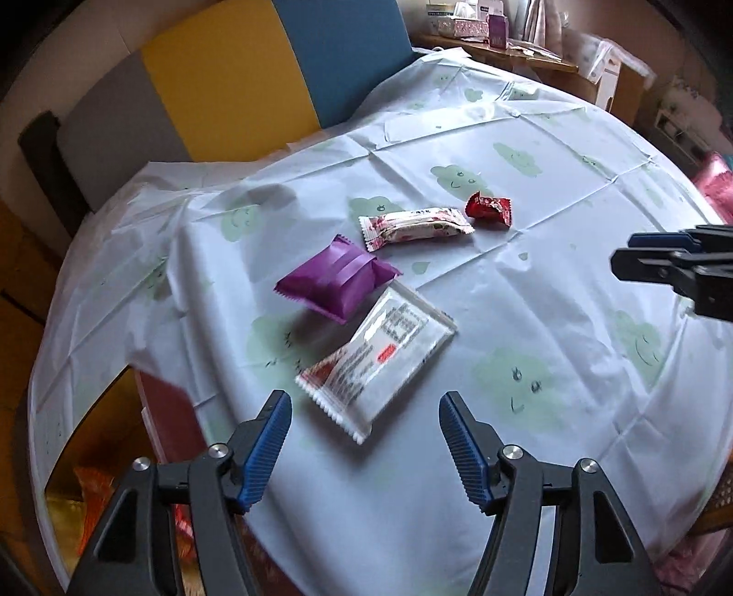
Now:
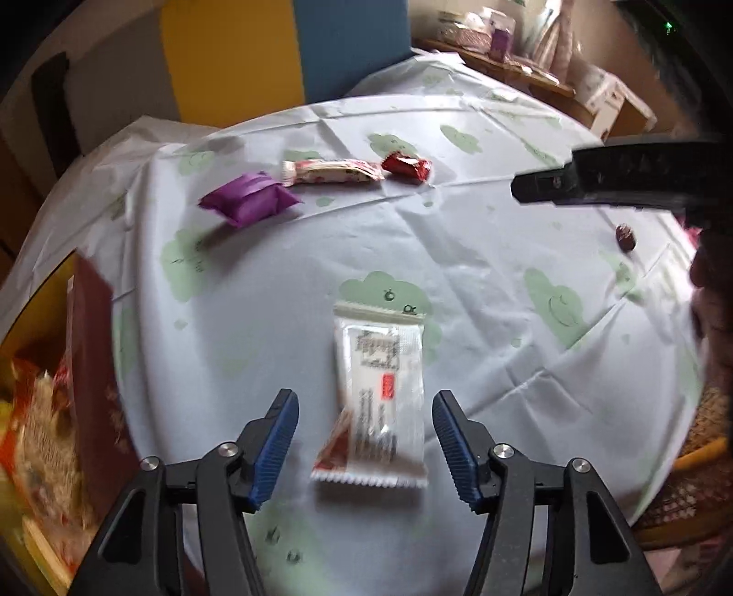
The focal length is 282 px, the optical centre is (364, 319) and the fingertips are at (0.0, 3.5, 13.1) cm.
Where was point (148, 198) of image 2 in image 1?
[199, 276]
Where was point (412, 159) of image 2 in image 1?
[494, 201]
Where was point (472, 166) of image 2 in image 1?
[540, 193]
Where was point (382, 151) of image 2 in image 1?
[454, 190]
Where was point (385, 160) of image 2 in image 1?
[466, 205]
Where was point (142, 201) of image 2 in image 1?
[192, 280]
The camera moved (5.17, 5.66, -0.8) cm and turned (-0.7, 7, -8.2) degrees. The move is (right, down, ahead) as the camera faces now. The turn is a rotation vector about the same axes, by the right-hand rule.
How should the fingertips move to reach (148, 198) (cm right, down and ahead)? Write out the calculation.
Same point in image 1: (199, 276)
Lens distortion: too large to triangulate
Depth by eye: about 18.1 cm
Right of the camera: about -19.5 cm
Down from the camera: about -11.0 cm
Offset = (right, down, depth) - fingertips = (-19.5, -11.0, 18.1) - (0.0, 3.5, 13.1) = (-19.5, -14.5, 5.0) cm
Would closing now pinch that exact spot? no
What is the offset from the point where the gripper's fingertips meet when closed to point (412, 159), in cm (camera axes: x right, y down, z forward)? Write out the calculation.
Same point in image 1: (494, 201)
Lens distortion: too large to triangulate
Depth by eye: about 21.7 cm
Right of the camera: about 4.3 cm
Down from the camera: about -14.1 cm
Offset = (right, down, depth) - fingertips = (4.3, -14.1, 21.7) - (0.0, 3.5, 13.1) = (4.3, -17.6, 8.6) cm
Would closing now pinch that exact spot? no
